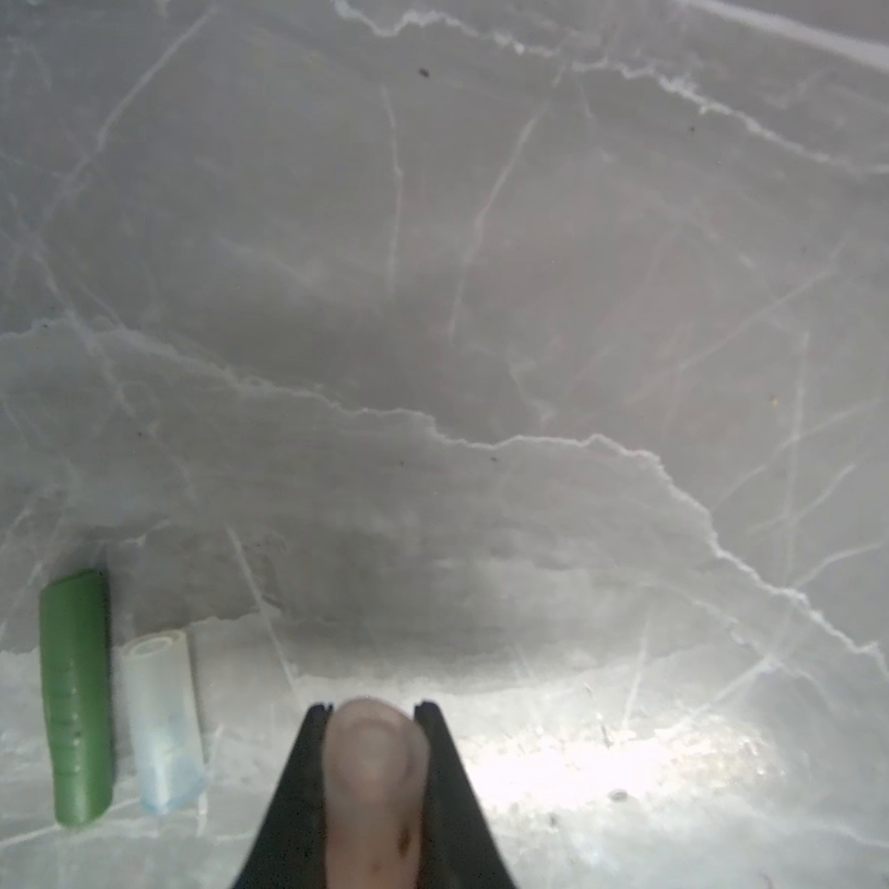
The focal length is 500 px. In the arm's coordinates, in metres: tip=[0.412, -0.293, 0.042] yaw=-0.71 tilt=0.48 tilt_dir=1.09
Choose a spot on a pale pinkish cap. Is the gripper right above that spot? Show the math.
Pale pinkish cap: at (372, 761)
Where the gripper would land: (387, 671)
Offset right in the picture ≈ 0.003 m
Offset up in the picture ≈ 0.006 m (measured parallel to the ground, though from here the point appears below the landing spot)
Picture right, in the arm's axes = (cos(yaw), sin(yaw)) = (cos(-0.71), sin(-0.71)) = (0.758, -0.652)
Picture up, in the arm's axes = (-sin(yaw), cos(yaw)) = (0.652, 0.758)
Move = offset right × picture right + offset up × picture up = 0.003 × (0.758, -0.652) + 0.006 × (0.652, 0.758) = (0.006, 0.003) m
Target = tip + move = (0.412, -0.293) + (0.006, 0.003) = (0.418, -0.290) m
Distance to move = √(0.006² + 0.003²) = 0.007 m
Lined up (within 0.02 m)? 0.007 < 0.02, so yes
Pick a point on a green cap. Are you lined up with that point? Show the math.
Green cap: at (74, 693)
Where the gripper would land: (387, 671)
Offset right in the picture ≈ -0.075 m
Offset up in the picture ≈ -0.004 m
Picture right, in the arm's axes = (cos(yaw), sin(yaw)) = (cos(-0.71), sin(-0.71)) = (0.758, -0.652)
Picture up, in the arm's axes = (-sin(yaw), cos(yaw)) = (0.652, 0.758)
Move = offset right × picture right + offset up × picture up = -0.075 × (0.758, -0.652) + (-0.004) × (0.652, 0.758) = (-0.059, 0.046) m
Target = tip + move = (0.412, -0.293) + (-0.059, 0.046) = (0.353, -0.247) m
Distance to move = √((-0.059)² + 0.046²) = 0.075 m
Lined up (within 0.02 m)? 0.075 ≥ 0.02, so no
